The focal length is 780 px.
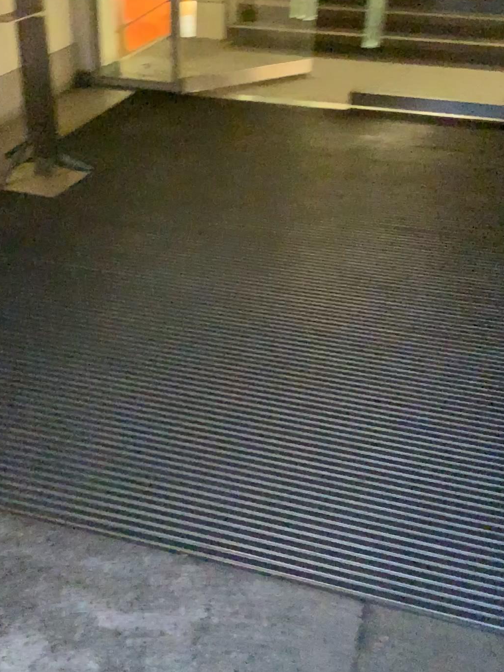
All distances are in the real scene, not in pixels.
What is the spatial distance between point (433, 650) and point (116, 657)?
69 cm

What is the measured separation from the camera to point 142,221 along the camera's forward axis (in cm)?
369

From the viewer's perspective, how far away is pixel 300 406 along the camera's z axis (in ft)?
8.24

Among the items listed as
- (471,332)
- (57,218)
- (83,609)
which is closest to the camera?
(83,609)

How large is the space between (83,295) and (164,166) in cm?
152

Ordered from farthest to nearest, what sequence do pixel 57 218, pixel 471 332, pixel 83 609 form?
pixel 57 218 → pixel 471 332 → pixel 83 609

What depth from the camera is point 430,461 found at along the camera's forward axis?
2302 mm

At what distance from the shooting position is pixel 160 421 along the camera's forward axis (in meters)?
2.41

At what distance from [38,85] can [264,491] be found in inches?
111

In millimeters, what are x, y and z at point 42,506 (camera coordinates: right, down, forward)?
(-553, 450, 2054)

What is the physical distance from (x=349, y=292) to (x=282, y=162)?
1543 millimetres

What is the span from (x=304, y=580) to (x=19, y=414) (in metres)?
1.04

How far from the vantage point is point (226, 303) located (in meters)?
3.06

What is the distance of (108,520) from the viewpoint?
6.65 ft

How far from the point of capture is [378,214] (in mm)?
3881

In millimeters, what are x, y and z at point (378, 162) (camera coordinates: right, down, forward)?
(726, -995, 4527)

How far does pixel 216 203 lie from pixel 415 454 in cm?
200

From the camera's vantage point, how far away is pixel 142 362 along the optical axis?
2688 millimetres

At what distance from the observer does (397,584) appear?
6.23ft

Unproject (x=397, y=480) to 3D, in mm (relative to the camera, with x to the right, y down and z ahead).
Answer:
(406, 405, 2228)

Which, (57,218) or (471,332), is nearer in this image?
(471,332)

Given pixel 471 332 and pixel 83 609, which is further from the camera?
pixel 471 332
